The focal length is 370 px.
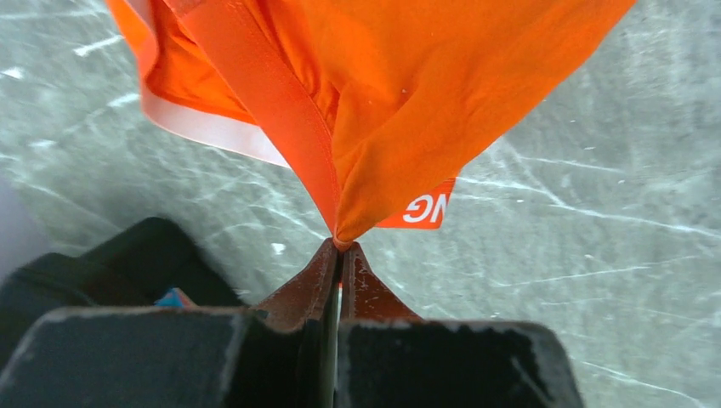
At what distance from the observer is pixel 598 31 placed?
0.142 metres

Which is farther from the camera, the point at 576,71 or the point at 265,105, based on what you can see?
the point at 576,71

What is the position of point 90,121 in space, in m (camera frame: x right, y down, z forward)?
(-0.219, -0.069, 0.296)

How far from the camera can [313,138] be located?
17.0cm

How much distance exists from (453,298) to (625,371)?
143mm

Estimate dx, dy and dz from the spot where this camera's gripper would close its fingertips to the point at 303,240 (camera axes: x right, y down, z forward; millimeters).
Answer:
(-39, 11, 149)

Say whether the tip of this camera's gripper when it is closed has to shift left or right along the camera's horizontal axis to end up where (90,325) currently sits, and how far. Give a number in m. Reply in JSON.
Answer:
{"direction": "left", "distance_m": 0.018}

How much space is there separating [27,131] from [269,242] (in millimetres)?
235

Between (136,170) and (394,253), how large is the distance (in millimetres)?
227

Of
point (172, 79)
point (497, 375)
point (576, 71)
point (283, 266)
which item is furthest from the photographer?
point (283, 266)

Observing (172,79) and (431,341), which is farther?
(172,79)

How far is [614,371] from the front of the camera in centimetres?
28.4

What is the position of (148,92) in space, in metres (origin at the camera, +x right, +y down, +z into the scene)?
(-0.143, -0.077, 0.247)

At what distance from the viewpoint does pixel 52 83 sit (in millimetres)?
287

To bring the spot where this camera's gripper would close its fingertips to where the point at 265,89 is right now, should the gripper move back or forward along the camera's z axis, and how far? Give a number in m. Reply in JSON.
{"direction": "forward", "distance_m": 0.022}

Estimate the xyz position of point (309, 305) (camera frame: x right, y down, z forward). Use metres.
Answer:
(-0.011, 0.022, 0.082)

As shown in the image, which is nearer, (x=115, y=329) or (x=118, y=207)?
(x=115, y=329)

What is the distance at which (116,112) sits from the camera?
0.286 metres

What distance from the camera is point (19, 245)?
360mm

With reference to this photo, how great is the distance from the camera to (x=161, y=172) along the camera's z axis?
30.2 centimetres

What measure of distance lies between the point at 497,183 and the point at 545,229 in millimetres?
46

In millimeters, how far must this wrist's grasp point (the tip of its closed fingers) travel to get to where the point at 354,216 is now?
18

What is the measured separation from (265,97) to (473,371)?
0.164m

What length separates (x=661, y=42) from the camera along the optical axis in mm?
184

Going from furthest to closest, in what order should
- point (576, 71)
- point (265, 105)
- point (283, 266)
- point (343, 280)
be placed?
point (283, 266) → point (576, 71) → point (265, 105) → point (343, 280)

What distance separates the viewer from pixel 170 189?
30.8cm

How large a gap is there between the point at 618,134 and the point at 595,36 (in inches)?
3.55
